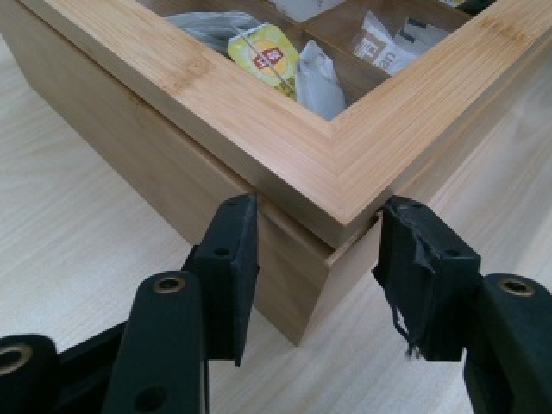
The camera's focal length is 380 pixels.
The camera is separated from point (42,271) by 0.169 meters.
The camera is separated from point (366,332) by 0.161 meters.
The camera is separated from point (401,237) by 0.083 meters.
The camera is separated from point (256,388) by 0.146 meters.
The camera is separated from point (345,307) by 0.167 meters.
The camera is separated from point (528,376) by 0.050 meters.
